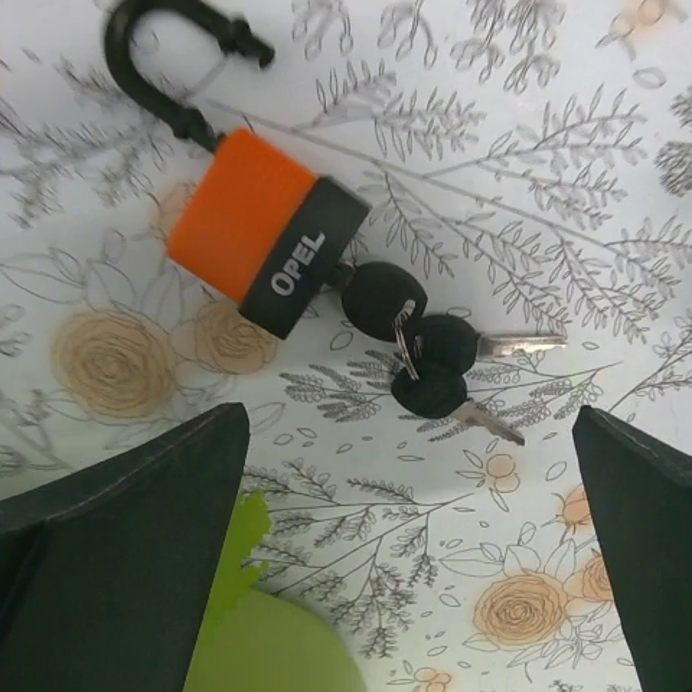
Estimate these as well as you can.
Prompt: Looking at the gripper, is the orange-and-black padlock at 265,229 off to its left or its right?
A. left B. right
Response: A

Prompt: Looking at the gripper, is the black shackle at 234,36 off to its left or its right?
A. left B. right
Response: A

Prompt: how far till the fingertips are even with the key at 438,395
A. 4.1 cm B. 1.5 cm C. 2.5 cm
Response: C

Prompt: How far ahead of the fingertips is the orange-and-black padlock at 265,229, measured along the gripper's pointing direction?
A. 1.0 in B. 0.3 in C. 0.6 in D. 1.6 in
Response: D

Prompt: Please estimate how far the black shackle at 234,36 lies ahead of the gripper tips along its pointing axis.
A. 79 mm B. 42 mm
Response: A

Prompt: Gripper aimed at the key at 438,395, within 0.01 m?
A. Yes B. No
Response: B

